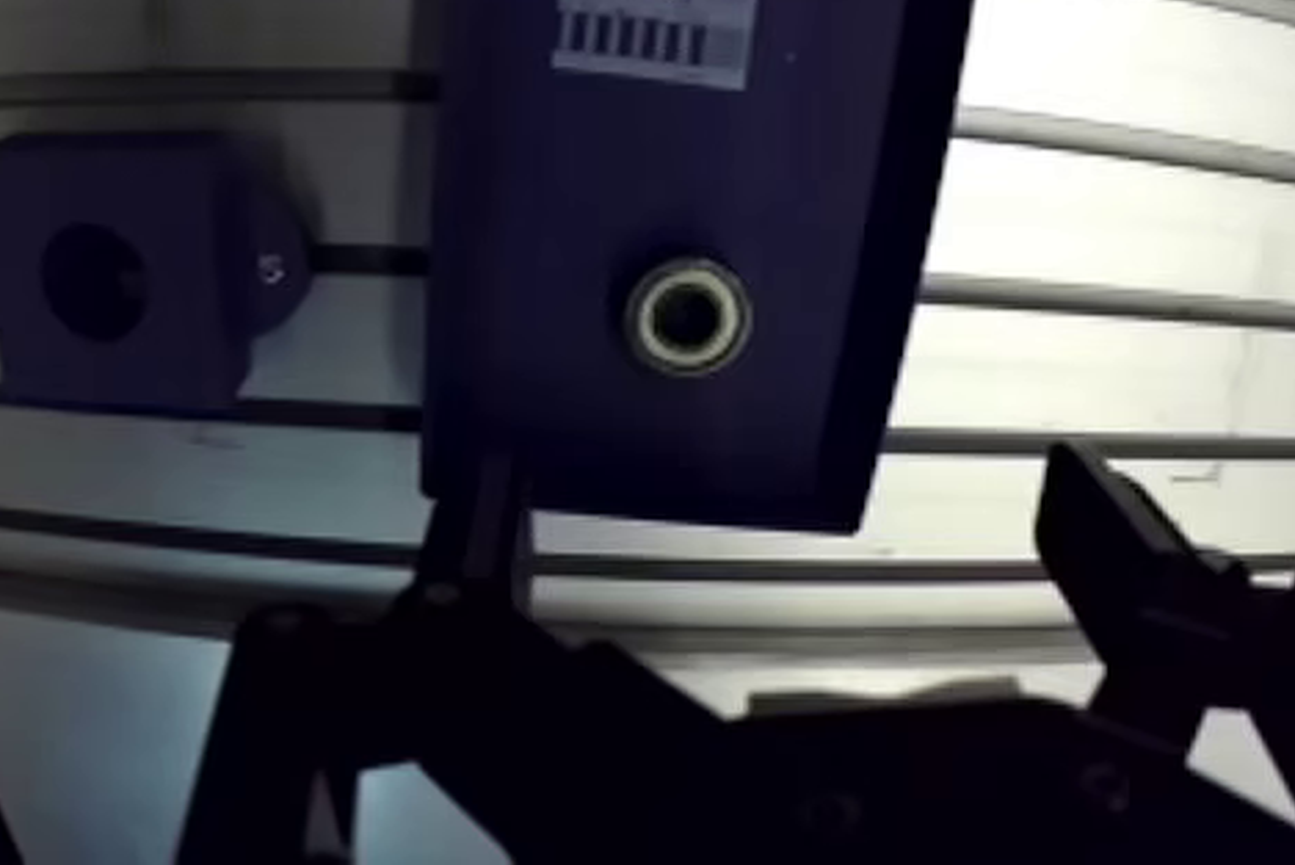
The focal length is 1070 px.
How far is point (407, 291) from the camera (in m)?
0.298
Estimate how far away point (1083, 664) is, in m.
0.345
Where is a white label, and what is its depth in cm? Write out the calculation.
Pixel: (658, 1)
Opposite edges: (559, 0), (753, 22)
Size in the image = √((753 - 559)² + (22 - 0)²) = 195 px
Actual size ≈ 5.0 cm
Depth = focal length · actual size / size in the image = 1070 · 5.0 / 195 = 27.4 cm
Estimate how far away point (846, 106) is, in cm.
27.0
